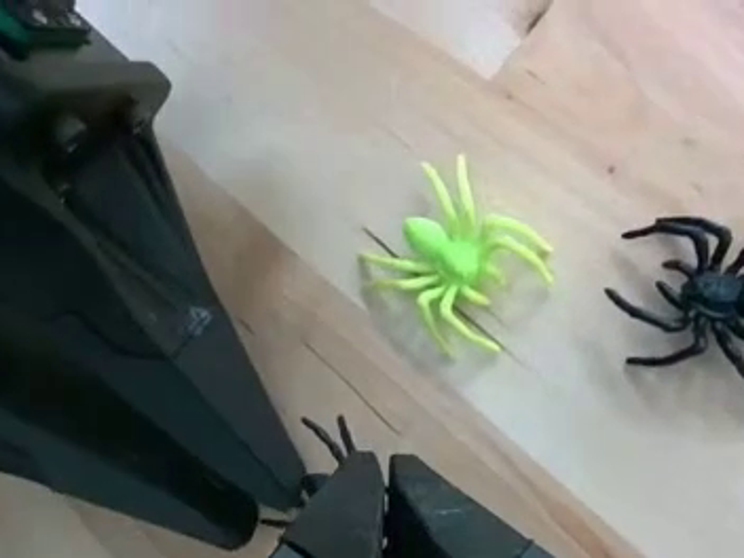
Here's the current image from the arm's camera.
**Question:** If we only count the gripper's forward direction, how far is the small yellow-green plastic spider at x=453, y=246 from the fingertips (metres)? Number only.
**Answer:** 0.021

**Question:** Operator question: is the small yellow-green plastic spider at x=453, y=246 to the gripper's left in this view?
**Answer:** no

**Question:** the move, not forward, that aims the claw at the small black plastic spider at x=721, y=296 (metres)?
**Answer:** 0.047 right, 0.031 up

**Question:** Up or down from the gripper's aim in the wrist cam: how far to the small yellow-green plastic spider at x=453, y=246 (metres)?
**Answer:** 0.036 up

**Question:** What's the range from the camera to the small black plastic spider at x=721, y=296 (metres)? Number only.
**Answer:** 0.100

